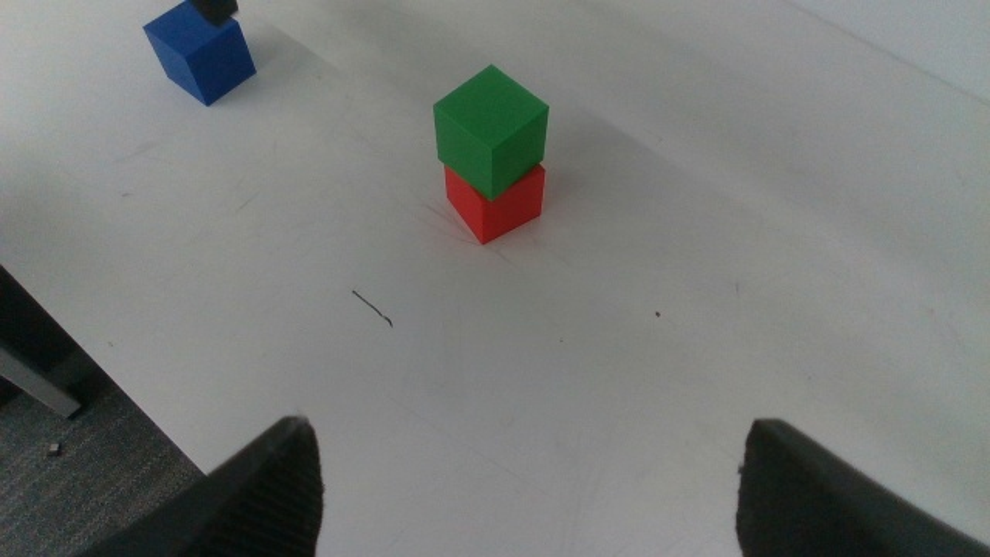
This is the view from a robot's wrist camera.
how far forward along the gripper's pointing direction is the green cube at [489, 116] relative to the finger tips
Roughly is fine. 32 cm
